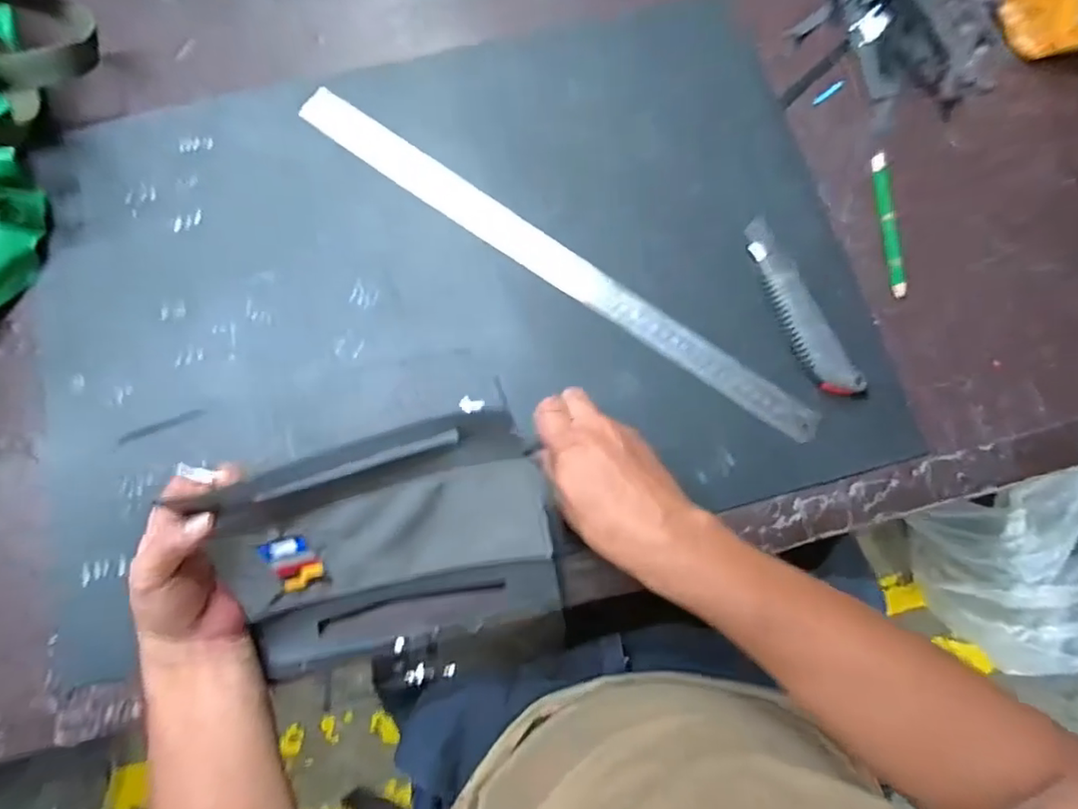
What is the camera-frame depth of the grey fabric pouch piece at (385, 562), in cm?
40.6
